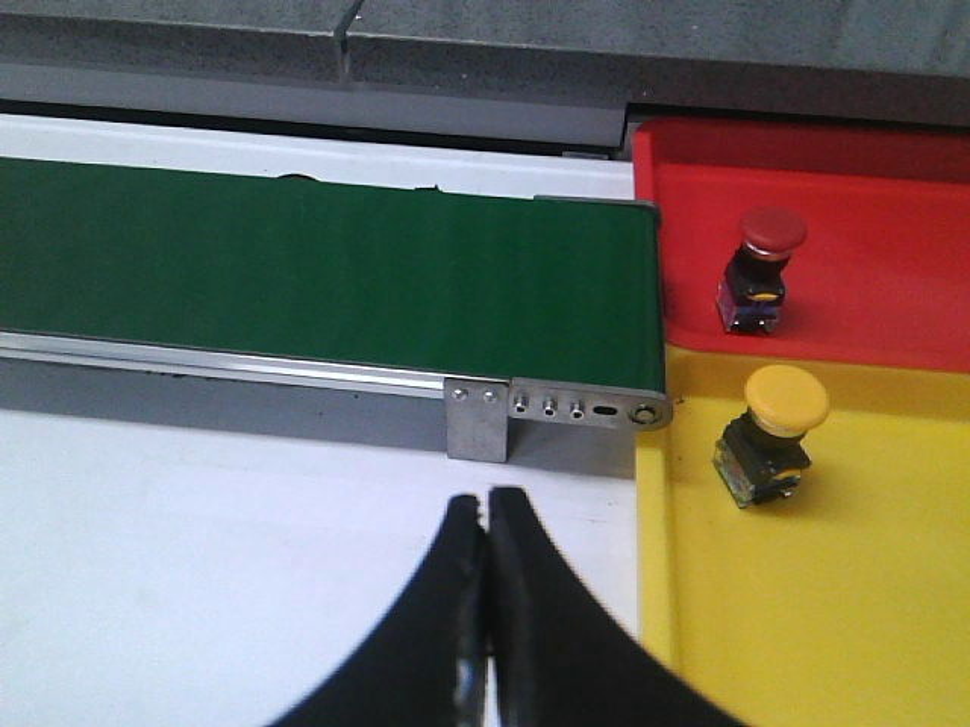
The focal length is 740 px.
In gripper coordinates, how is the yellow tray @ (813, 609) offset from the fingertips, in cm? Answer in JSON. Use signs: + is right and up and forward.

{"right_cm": 15.3, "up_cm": -17.2, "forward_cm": 19.4}

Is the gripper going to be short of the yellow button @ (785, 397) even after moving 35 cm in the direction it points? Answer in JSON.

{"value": false}

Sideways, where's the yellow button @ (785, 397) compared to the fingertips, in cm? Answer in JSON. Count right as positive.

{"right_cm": 13.7}

